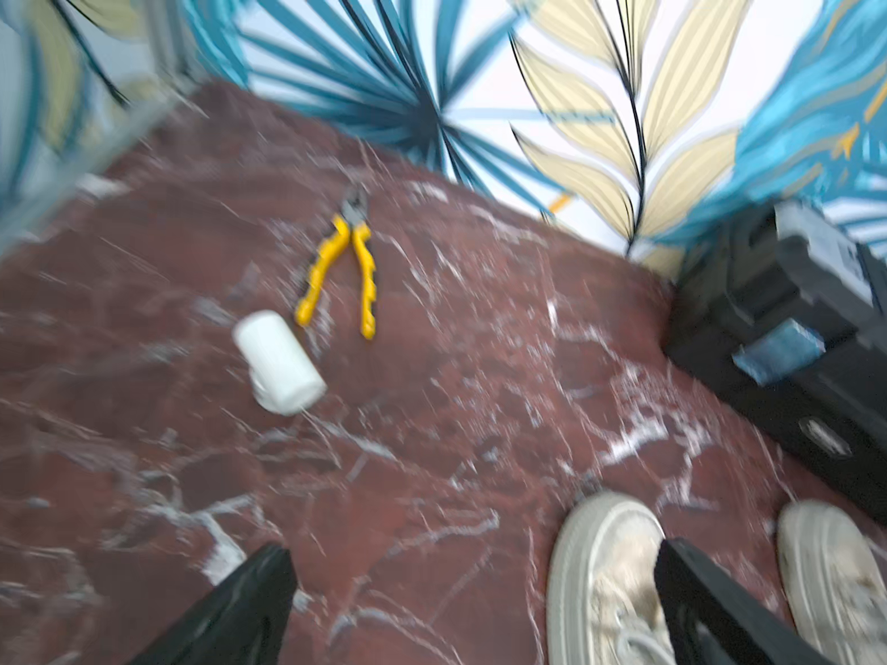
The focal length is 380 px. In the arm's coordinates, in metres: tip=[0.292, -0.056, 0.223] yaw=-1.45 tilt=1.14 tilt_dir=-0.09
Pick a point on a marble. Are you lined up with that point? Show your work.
Marble: at (117, 474)
Where the gripper would land if lowered straight down: (341, 603)
Gap right in the picture ≈ -0.150 m
Gap up in the picture ≈ 0.062 m
Picture right, in the arm's axes = (cos(yaw), sin(yaw)) = (cos(-1.45), sin(-1.45)) = (0.121, -0.993)
Picture up, in the arm's axes = (-sin(yaw), cos(yaw)) = (0.993, 0.121)
Move = gap right × picture right + gap up × picture up = -0.150 × (0.121, -0.993) + 0.062 × (0.993, 0.121) = (0.043, 0.156) m
Goal = tip + move = (0.292, -0.056) + (0.043, 0.156) = (0.335, 0.100) m
Length of the move = √(0.043² + 0.156²) = 0.162 m
Lined up (within 0.02 m)? 0.162 ≥ 0.02, so no
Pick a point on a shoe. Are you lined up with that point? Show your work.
Shoe: at (609, 642)
Where the gripper would land if lowered straight down: (341, 603)
Gap right in the picture ≈ 0.171 m
Gap up in the picture ≈ -0.020 m
Picture right, in the arm's axes = (cos(yaw), sin(yaw)) = (cos(-1.45), sin(-1.45)) = (0.121, -0.993)
Picture up, in the arm's axes = (-sin(yaw), cos(yaw)) = (0.993, 0.121)
Move = gap right × picture right + gap up × picture up = 0.171 × (0.121, -0.993) + (-0.020) × (0.993, 0.121) = (0.001, -0.172) m
Goal = tip + move = (0.292, -0.056) + (0.001, -0.172) = (0.293, -0.228) m
Length of the move = √(0.001² + (-0.172)²) = 0.172 m
Lined up (within 0.02 m)? 0.172 ≥ 0.02, so no
